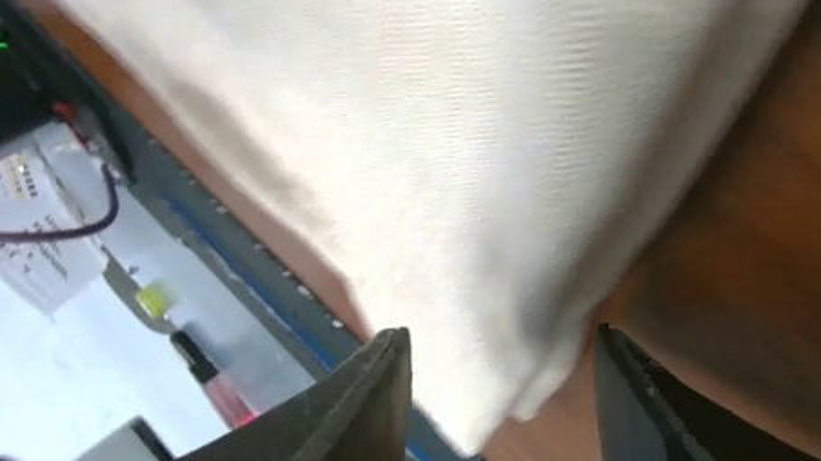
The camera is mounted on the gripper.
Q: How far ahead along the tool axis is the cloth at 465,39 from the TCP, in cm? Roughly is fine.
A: 3
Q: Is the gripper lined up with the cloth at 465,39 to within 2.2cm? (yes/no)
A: No.
